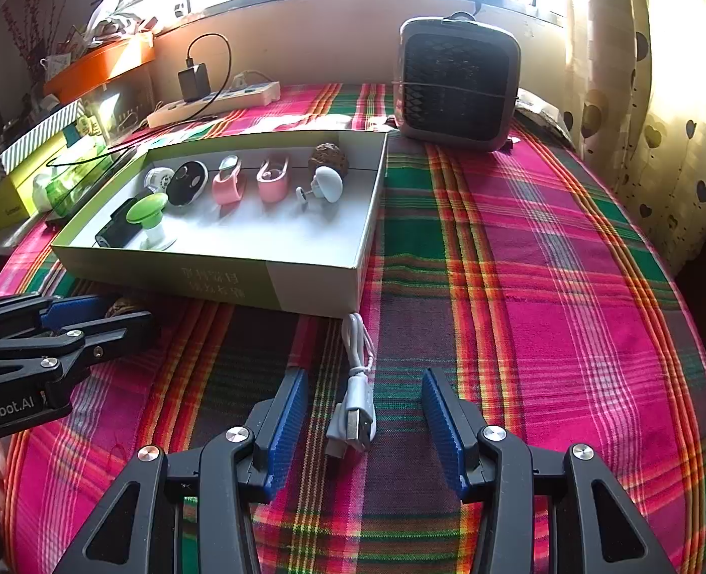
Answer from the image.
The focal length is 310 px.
Operator: Does the spot at [106, 271] lie beyond 0.3m of the camera?
Robot: nope
Operator: If I'm looking through this camera, how far away is the spot at [459, 85]?
Robot: 0.223m
Operator: Could you estimate how much farther the spot at [231, 178] is from the camera than the spot at [472, 400]?
Robot: 0.085m
Operator: Say which is nearer to the lens: the spot at [427, 157] or the spot at [623, 325].
Robot: the spot at [623, 325]
Operator: What's the depth to the spot at [173, 429]?
Robot: 0.112m
Operator: The spot at [106, 271] is how far from the spot at [427, 157]?
Robot: 0.277m
